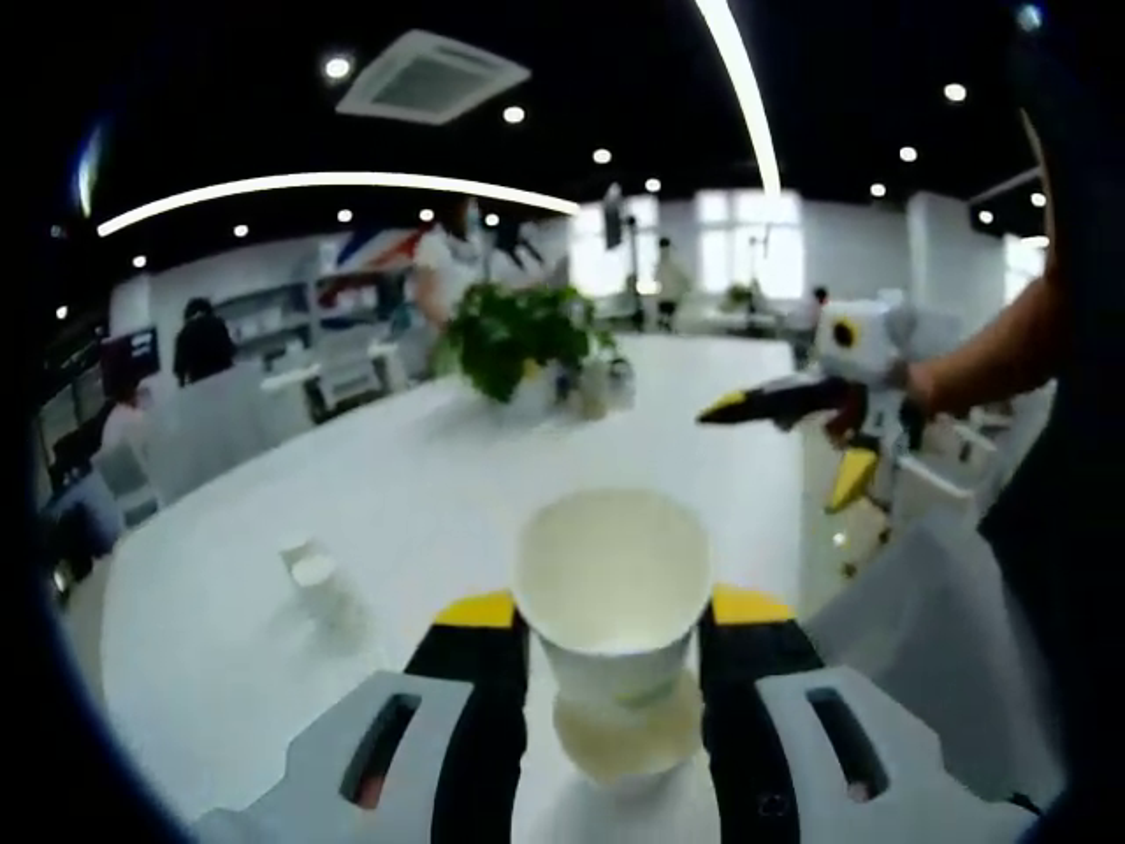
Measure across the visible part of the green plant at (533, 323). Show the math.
Real span ≈ 29.5 cm
Edges: (458, 361), (584, 298)
Span in the image = √((584 − 458)² + (361 − 298)²) = 141 px
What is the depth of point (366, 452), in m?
0.69
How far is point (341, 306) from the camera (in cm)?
402.8
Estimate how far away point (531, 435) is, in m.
0.73
